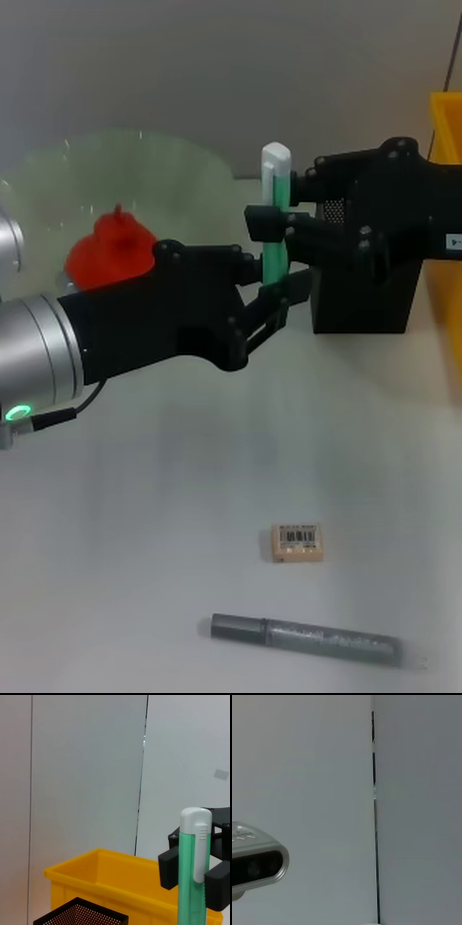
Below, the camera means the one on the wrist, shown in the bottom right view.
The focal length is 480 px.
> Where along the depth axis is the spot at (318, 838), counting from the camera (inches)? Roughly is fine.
about 33 inches
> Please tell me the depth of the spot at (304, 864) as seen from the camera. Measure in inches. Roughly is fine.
about 33 inches
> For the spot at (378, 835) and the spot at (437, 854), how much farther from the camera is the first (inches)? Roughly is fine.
about 7 inches
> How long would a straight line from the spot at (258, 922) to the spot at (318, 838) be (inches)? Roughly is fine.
about 7 inches
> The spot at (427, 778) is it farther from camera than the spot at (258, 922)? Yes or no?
no
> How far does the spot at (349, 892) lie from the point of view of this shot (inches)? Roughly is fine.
about 34 inches
